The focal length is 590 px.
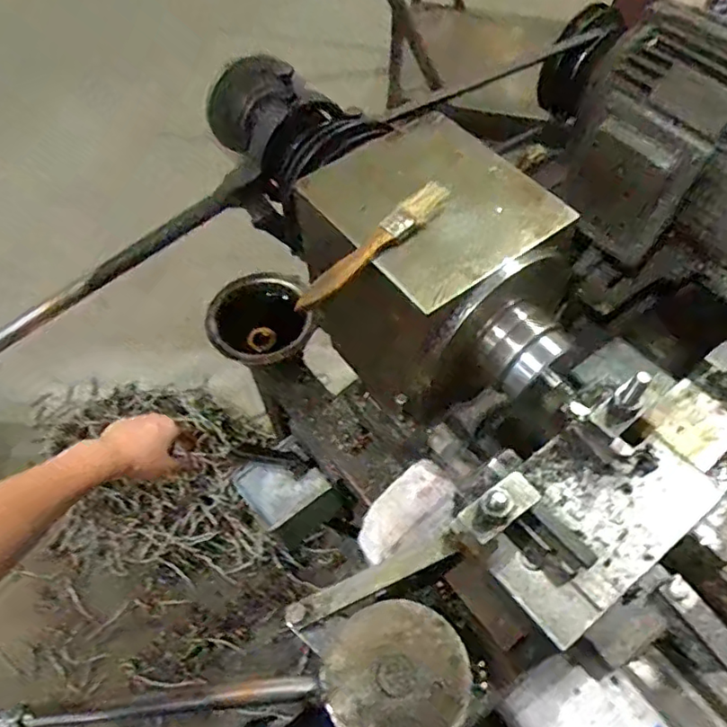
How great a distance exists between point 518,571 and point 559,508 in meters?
0.059

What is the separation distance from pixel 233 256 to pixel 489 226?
3.878ft

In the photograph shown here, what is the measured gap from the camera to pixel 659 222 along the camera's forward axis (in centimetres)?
59.3

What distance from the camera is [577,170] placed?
0.637 metres

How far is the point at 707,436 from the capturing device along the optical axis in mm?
501

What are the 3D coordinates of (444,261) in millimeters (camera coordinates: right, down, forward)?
(60, -75, 437)

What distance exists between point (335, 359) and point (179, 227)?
9.85 inches

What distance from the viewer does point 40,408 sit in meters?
1.576

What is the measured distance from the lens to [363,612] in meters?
0.427

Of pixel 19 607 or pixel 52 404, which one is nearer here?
pixel 19 607

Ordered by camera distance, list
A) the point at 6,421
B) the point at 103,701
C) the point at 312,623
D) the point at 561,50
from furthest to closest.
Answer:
the point at 6,421 → the point at 103,701 → the point at 561,50 → the point at 312,623

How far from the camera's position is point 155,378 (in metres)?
1.664

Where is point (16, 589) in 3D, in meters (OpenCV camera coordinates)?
(-0.776, 0.506, 1.317)

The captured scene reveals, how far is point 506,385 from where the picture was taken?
18.05 inches

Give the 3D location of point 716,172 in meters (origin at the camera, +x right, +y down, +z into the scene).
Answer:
(0.351, -0.190, 0.582)

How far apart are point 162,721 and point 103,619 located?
0.252m

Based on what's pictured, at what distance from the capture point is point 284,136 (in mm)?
600

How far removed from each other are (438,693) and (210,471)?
1046 mm

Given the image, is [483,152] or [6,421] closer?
[483,152]

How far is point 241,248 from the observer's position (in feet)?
4.993

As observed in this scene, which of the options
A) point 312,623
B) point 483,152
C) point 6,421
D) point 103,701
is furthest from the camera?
point 6,421

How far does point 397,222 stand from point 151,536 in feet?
3.726

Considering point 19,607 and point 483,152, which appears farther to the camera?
point 19,607
